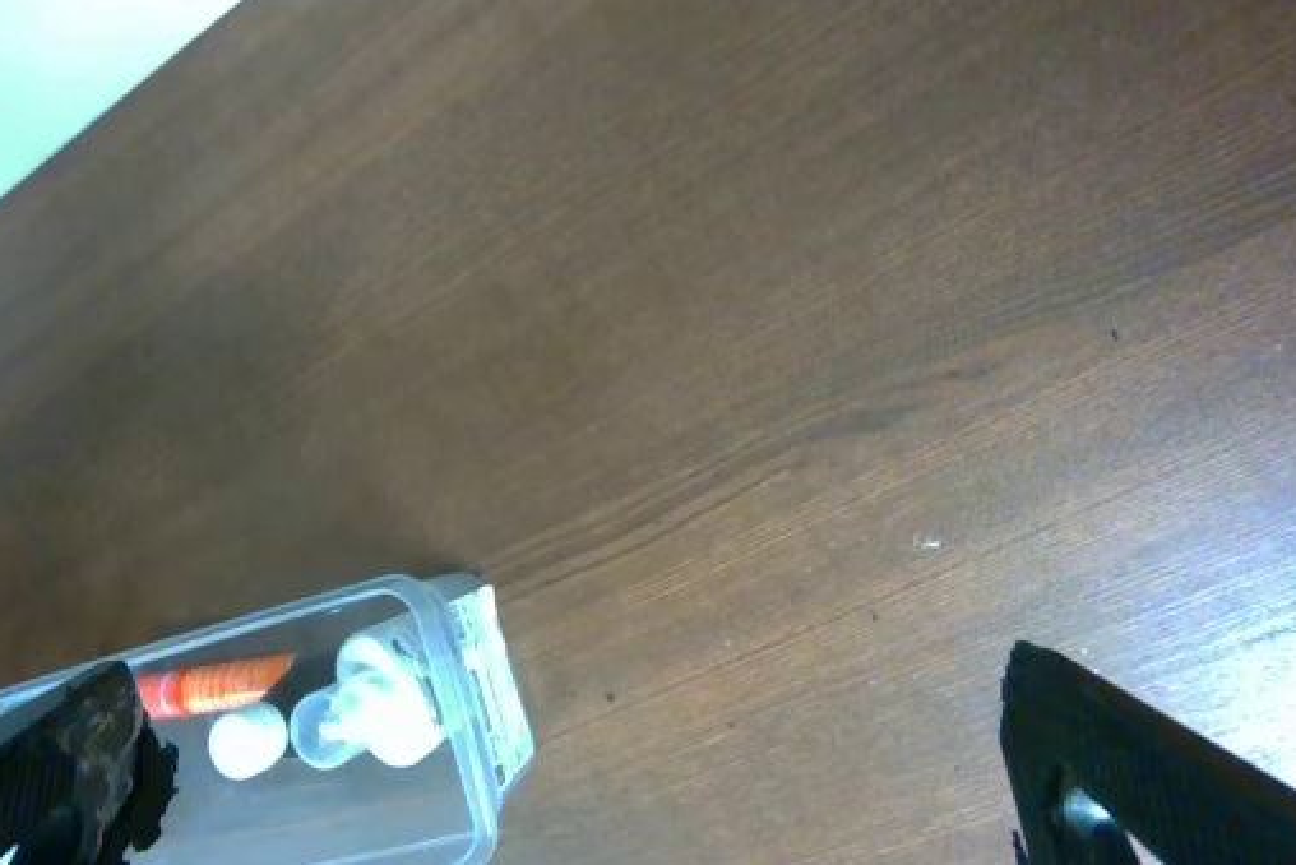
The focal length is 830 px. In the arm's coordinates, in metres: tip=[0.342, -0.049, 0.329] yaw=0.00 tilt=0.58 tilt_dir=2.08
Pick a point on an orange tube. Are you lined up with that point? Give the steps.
Orange tube: pixel (220, 687)
Where the gripper would land: (745, 518)
Offset right in the picture ≈ -0.289 m
Offset up in the picture ≈ -0.102 m
Picture right, in the arm's axes = (cos(yaw), sin(yaw)) = (cos(0.00), sin(0.00)) = (1.000, 0.000)
Picture up, in the arm's axes = (-sin(yaw), cos(yaw)) = (0.000, 1.000)
Move = offset right · picture right + offset up · picture up = -0.289 · (1.000, 0.000) + (-0.102) · (0.000, 1.000) = (-0.289, -0.102) m
Target = tip + move = (0.342, -0.049) + (-0.289, -0.102) = (0.053, -0.151) m
Length of the move = √((-0.289)² + (-0.102)²) = 0.306 m
Lined up (within 0.02 m)? 0.306 ≥ 0.02, so no
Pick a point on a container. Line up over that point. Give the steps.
Container: pixel (368, 812)
Where the gripper would land: (745, 518)
Offset right in the picture ≈ -0.214 m
Offset up in the picture ≈ -0.176 m
Picture right, in the arm's axes = (cos(yaw), sin(yaw)) = (cos(0.00), sin(0.00)) = (1.000, 0.000)
Picture up, in the arm's axes = (-sin(yaw), cos(yaw)) = (0.000, 1.000)
Move = offset right · picture right + offset up · picture up = -0.214 · (1.000, 0.000) + (-0.176) · (0.000, 1.000) = (-0.214, -0.176) m
Target = tip + move = (0.342, -0.049) + (-0.214, -0.176) = (0.128, -0.225) m
Length of the move = √((-0.214)² + (-0.176)²) = 0.277 m
Lined up before the move (within 0.02 m)? 0.277 ≥ 0.02, so no
